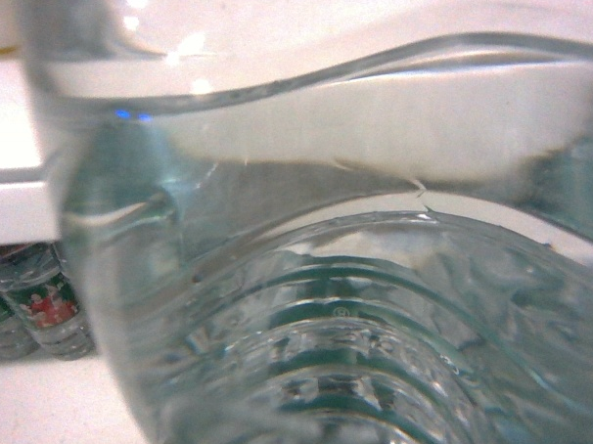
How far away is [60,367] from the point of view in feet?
1.261

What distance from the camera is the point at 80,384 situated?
0.371 m

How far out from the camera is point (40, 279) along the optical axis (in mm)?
330

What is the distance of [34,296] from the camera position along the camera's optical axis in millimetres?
332

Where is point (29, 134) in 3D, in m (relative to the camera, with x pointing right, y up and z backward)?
(-0.133, 0.044, -0.199)

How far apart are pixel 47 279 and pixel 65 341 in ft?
0.246

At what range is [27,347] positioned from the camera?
390 mm

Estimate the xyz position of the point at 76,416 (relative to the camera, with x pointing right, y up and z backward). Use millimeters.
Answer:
(-197, -175, -349)

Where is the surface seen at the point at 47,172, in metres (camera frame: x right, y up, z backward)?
(-0.112, 0.022, -0.179)

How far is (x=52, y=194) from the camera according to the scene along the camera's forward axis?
176 millimetres

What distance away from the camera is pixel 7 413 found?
1.153 feet

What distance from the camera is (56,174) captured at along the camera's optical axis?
183 mm

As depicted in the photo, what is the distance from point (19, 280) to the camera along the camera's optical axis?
317 millimetres
